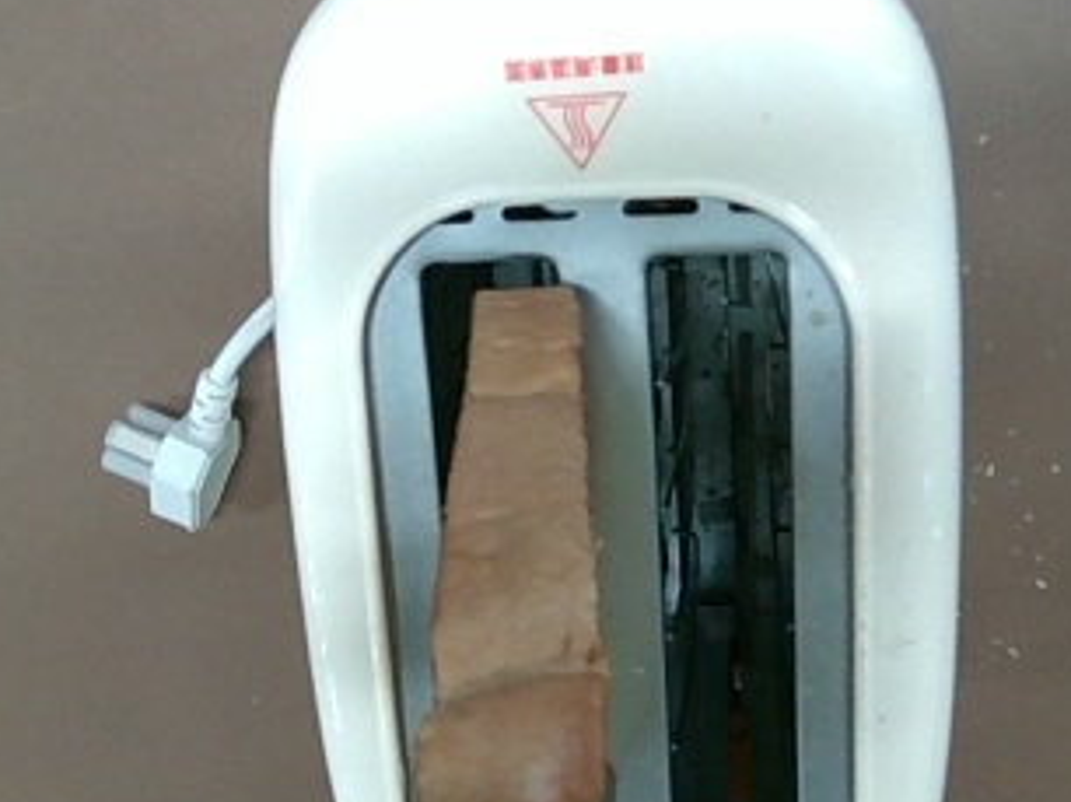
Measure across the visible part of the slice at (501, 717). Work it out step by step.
Physical size ≈ 1.7 cm
Edge pixels: (432, 717), (603, 717)
Apparent size = 603 - 432 = 171 px
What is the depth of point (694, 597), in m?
0.27
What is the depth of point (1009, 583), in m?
0.42
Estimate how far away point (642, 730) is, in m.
0.27
